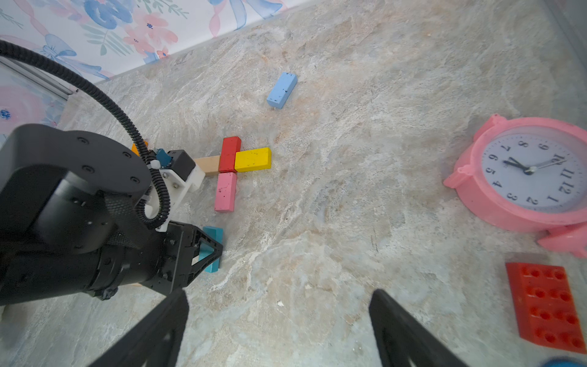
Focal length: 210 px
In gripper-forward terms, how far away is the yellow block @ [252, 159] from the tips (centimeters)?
Around 26.1 centimeters to go.
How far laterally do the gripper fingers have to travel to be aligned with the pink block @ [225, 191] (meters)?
Best guess: 0.094 meters left.
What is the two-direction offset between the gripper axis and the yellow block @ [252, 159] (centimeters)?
The gripper should go 4.9 centimeters left and 3.3 centimeters down.
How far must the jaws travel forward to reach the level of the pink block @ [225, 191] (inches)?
Close to 9.3 inches.
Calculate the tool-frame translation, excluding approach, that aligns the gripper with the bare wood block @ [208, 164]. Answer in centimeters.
Move 13.2 centimeters left and 4.9 centimeters down.
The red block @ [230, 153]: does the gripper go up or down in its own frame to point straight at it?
In gripper coordinates, pointing straight at the red block @ [230, 153] requires the gripper to move down.
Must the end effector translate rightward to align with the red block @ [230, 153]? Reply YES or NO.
NO
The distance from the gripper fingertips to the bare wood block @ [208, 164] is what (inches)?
12.4 inches.
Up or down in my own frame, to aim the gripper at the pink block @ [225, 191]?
To aim directly at the pink block @ [225, 191], the end effector must shift, in its own frame, down.
